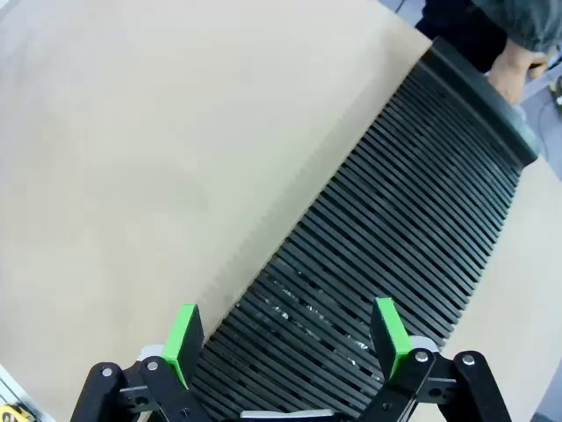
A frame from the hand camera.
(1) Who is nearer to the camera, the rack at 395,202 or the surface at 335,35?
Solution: The rack at 395,202
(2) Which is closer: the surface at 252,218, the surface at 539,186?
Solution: The surface at 252,218
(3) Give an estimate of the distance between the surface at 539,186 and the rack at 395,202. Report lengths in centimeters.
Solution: 25.3 cm
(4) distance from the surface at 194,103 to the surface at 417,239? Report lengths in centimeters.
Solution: 23.1 cm
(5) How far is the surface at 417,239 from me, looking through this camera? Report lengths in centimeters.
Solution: 25.3 cm
